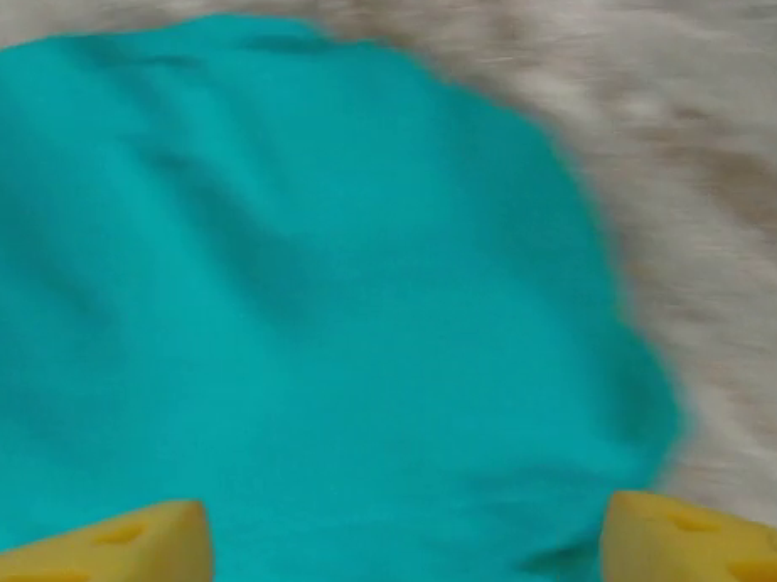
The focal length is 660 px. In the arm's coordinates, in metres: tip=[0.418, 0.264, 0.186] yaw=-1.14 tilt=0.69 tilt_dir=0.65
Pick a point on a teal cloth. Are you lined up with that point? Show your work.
Teal cloth: pixel (248, 312)
Going straight down, the gripper lands at: (475, 473)
Offset right in the picture ≈ -0.077 m
Offset up in the picture ≈ 0.057 m
Picture right, in the arm's axes = (cos(yaw), sin(yaw)) = (cos(-1.14), sin(-1.14)) = (0.418, -0.909)
Picture up, in the arm's axes = (-sin(yaw), cos(yaw)) = (0.909, 0.418)
Move = offset right × picture right + offset up × picture up = -0.077 × (0.418, -0.909) + 0.057 × (0.909, 0.418) = (0.020, 0.094) m
Target = tip + move = (0.418, 0.264) + (0.020, 0.094) = (0.438, 0.358) m
Distance to move = √(0.020² + 0.094²) = 0.096 m
Lined up (within 0.02 m)? 0.096 ≥ 0.02, so no
